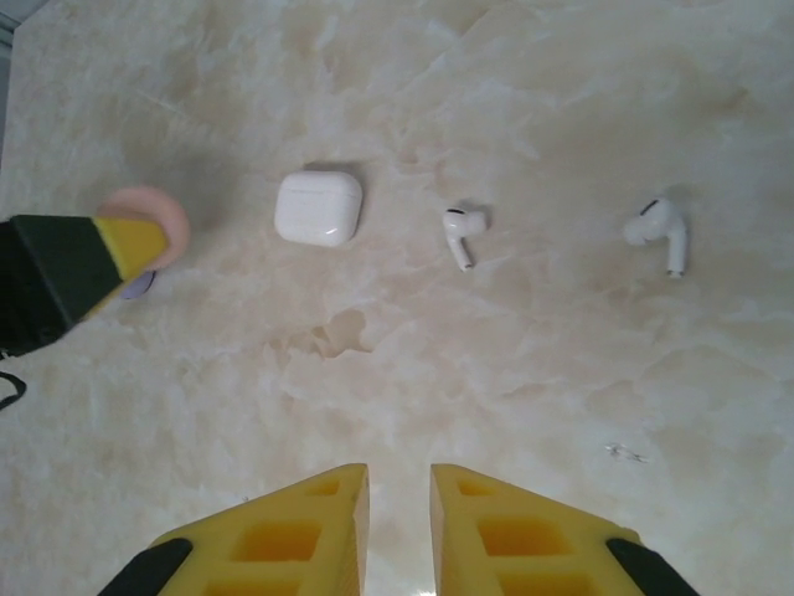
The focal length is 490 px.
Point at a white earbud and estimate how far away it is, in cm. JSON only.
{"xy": [462, 224], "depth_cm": 24.5}
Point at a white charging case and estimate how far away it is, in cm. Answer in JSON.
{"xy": [318, 205], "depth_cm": 28.5}
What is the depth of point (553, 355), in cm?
22.6
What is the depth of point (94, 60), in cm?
49.5
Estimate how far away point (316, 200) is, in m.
0.286
